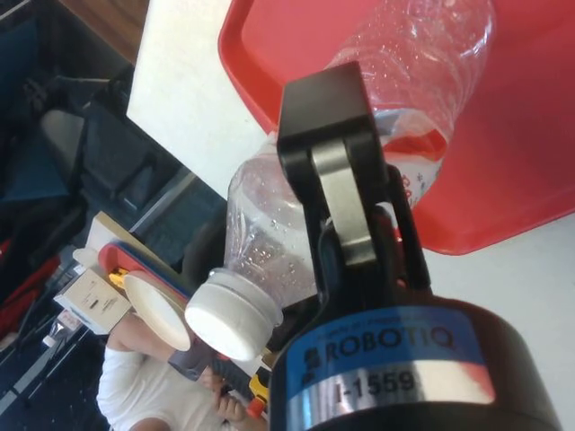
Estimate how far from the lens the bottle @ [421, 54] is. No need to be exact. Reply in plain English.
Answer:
It's roughly 260 millimetres from the lens.
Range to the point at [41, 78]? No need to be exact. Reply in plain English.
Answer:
It's roughly 2418 millimetres from the lens.
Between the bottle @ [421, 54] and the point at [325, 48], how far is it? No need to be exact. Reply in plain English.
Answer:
Approximately 138 millimetres.
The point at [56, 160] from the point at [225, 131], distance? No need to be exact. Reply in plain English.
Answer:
It's about 1665 millimetres.
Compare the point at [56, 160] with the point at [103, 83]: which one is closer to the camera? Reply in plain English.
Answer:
Should be the point at [56, 160].
